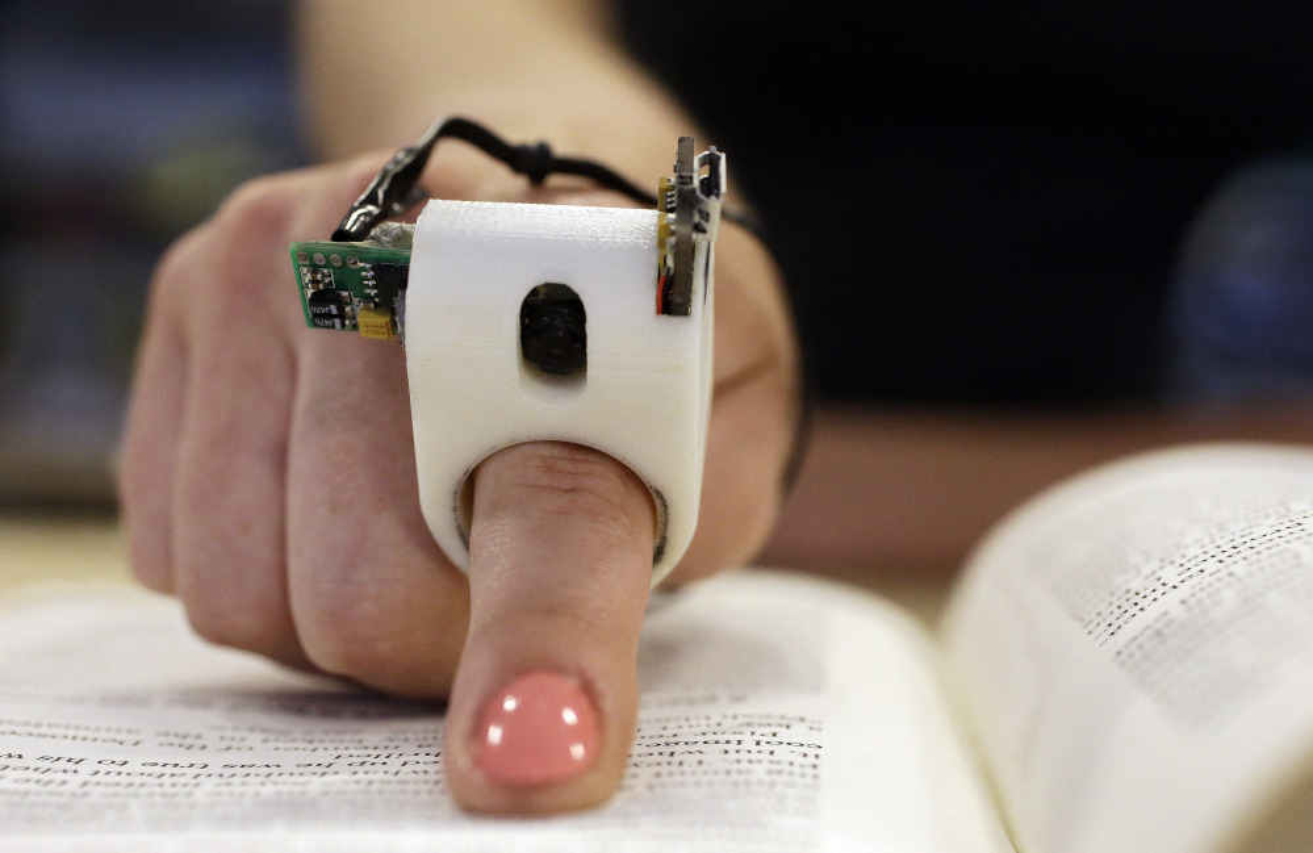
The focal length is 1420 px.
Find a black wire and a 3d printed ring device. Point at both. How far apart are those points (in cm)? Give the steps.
Black wire: at (514, 155), depth ≈ 16.0 cm
3d printed ring device: at (544, 337), depth ≈ 12.7 cm
Gap in the image plane ≈ 2.3 cm
Depth gap = 16.0 − 12.7 = 3.3 cm
Distance = √(gap in the image plane² + depth gap²) = √(2.3² + 3.3²) = 4.0 cm
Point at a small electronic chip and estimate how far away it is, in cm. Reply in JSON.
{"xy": [356, 281], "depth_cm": 13.1}
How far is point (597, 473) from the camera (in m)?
0.130
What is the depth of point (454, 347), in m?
0.126
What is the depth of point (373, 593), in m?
0.142
